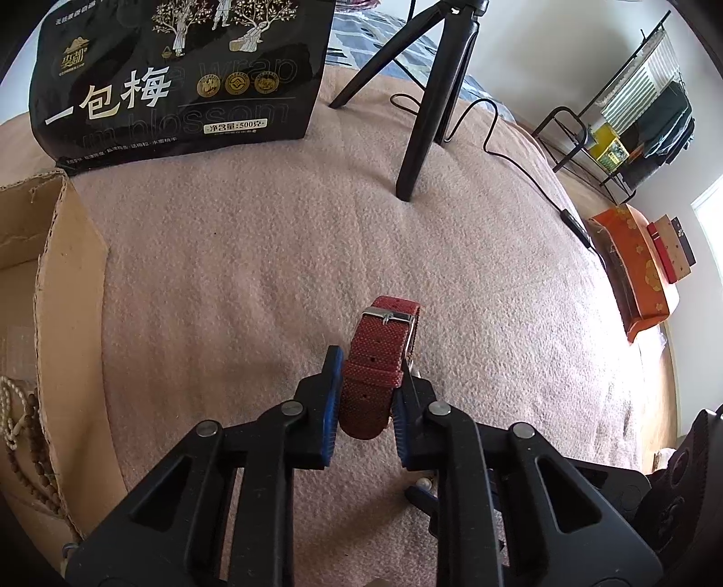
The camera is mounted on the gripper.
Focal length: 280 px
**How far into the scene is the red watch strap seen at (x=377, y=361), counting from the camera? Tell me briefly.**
Estimated at 3.7 inches.

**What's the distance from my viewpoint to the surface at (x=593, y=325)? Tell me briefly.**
Looks like 9.2 inches.

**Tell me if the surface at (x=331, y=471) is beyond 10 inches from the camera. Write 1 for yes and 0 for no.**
0

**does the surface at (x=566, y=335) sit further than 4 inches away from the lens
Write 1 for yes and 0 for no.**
1

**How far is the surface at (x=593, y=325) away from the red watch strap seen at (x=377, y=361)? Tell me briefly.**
roughly 11.6 inches

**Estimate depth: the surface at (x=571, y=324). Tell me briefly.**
The surface at (x=571, y=324) sits about 8.6 inches away.

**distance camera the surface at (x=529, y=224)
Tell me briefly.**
It's about 10.4 inches away.

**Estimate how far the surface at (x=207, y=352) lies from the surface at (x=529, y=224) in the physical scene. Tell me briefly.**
Estimated: 12.3 inches.

